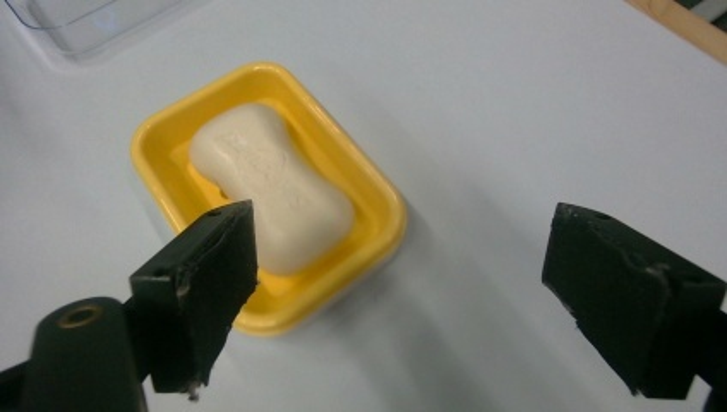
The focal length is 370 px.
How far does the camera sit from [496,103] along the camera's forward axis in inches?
9.53

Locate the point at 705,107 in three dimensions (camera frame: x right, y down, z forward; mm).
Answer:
(224, -64, 243)

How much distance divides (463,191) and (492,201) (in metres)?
0.017

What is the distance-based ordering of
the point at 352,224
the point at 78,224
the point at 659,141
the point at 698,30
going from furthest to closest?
the point at 698,30
the point at 659,141
the point at 78,224
the point at 352,224

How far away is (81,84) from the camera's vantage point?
0.244 metres

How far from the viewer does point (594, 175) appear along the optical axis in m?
0.222

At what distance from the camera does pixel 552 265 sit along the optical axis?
88 mm

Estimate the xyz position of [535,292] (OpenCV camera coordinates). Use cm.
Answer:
(9.0, 4.6, 19.4)

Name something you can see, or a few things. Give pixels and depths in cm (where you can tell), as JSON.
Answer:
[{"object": "clear plastic container", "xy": [84, 21]}, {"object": "yellow soap dish", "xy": [378, 232], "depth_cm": 17.7}]

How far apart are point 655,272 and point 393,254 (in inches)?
5.64

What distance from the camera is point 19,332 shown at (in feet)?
0.603

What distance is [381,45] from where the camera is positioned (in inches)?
10.24

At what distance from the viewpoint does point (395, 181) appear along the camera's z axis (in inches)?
8.62

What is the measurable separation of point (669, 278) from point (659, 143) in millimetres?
223

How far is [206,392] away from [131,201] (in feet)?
0.373

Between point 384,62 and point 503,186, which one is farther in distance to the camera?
point 384,62

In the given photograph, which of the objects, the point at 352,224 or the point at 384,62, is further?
the point at 384,62

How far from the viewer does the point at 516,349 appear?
0.183m
